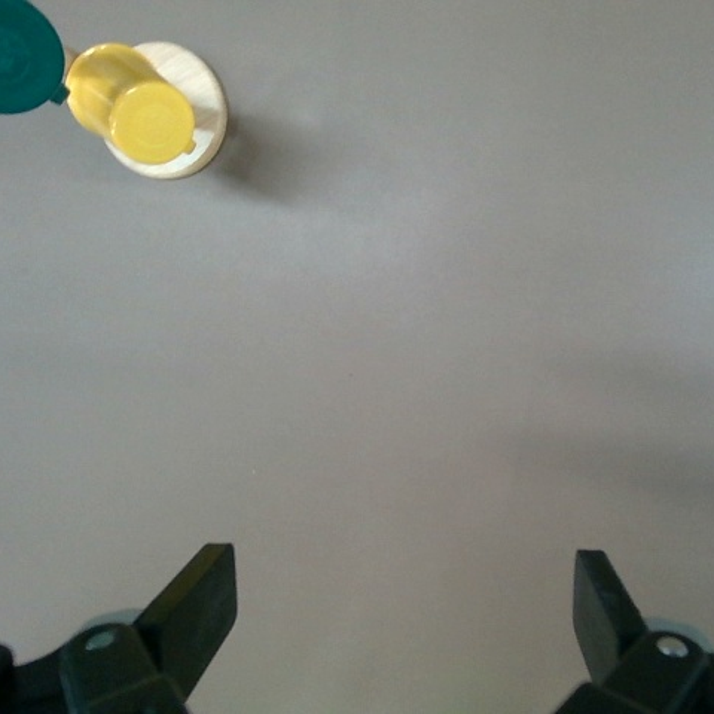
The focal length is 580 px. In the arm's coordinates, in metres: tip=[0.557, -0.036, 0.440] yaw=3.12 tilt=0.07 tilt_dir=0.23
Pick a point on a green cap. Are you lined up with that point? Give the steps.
Green cap: pixel (12, 51)
Where the gripper would land: (461, 377)
Offset right in the image ≈ -0.246 m
Offset up in the image ≈ 0.229 m
Image right, in the arm's axes = (cos(yaw), sin(yaw)) = (cos(3.12), sin(3.12)) = (-1.000, 0.022)
Image up, in the arm's axes = (-sin(yaw), cos(yaw)) = (-0.022, -1.000)
Move = offset right * image right + offset up * image up = -0.246 * (-1.000, 0.022) + 0.229 * (-0.022, -1.000) = (0.241, -0.234) m
New position = tip + move = (0.557, -0.036) + (0.241, -0.234) = (0.798, -0.270) m
Distance to move = sqrt(0.241^2 + (-0.234)^2) = 0.336 m
Lined up (within 0.02 m)? 0.336 >= 0.02, so no
